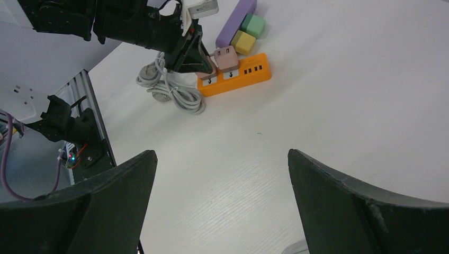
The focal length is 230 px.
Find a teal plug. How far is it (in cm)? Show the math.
Location: (253, 25)
Edge pixels: (244, 20), (262, 30)
Span in the image = sqrt((262 - 244)^2 + (30 - 20)^2) = 21 px
Physical span: about 4.7 cm
Depth = focal length * physical span / span in the image = 230 * 4.7 / 21 = 51.5 cm
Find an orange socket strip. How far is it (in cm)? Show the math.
Location: (253, 73)
Edge pixels: (197, 85), (269, 65)
Span in the image = sqrt((269 - 197)^2 + (85 - 65)^2) = 75 px
Physical span: about 15.9 cm
Depth = focal length * physical span / span in the image = 230 * 15.9 / 75 = 48.8 cm
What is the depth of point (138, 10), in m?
0.321
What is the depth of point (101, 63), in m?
0.776
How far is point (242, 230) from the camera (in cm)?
36.9
